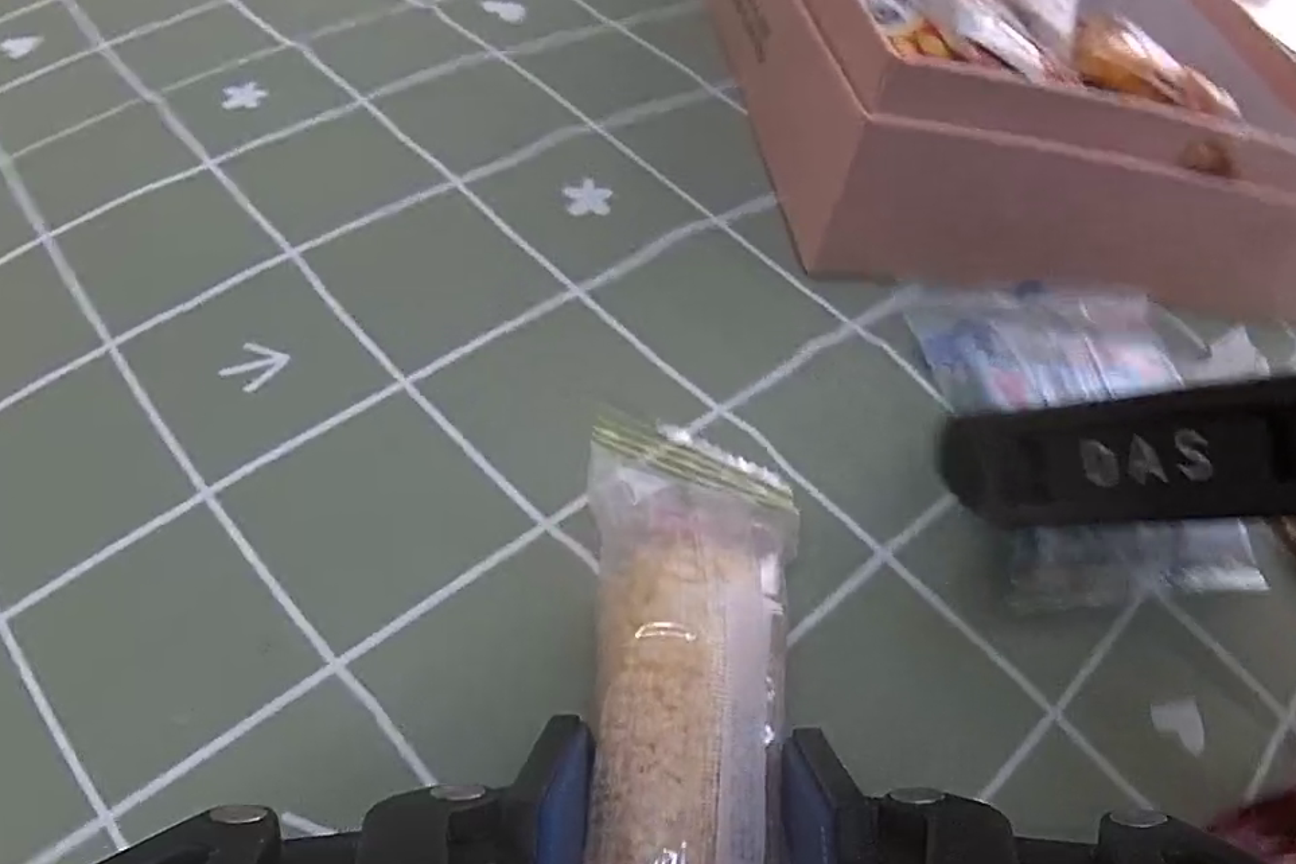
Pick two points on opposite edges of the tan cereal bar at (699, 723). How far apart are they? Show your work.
Real size ~ 2.8 cm
Edges: (594, 720), (784, 727)
Apparent size = sqrt((784 - 594)**2 + (727 - 720)**2) = 190 px
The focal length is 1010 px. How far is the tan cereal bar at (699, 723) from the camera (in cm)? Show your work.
Depth = focal length * real size / apparent size = 1010 * 2.8 / 190 = 14.9 cm
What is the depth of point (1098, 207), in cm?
25.0
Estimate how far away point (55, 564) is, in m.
0.17
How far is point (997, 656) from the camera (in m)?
0.20
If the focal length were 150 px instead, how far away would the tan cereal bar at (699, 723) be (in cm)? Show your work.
Depth = focal length * real size / apparent size = 150 * 2.8 / 190 = 2.2 cm
